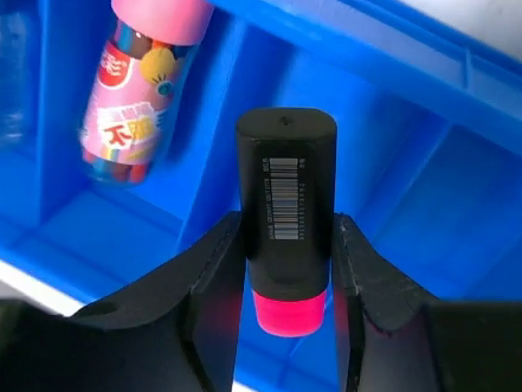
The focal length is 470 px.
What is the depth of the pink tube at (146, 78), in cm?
21.1
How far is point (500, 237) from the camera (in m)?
0.254
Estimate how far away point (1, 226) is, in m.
0.256
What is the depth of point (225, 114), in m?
0.199
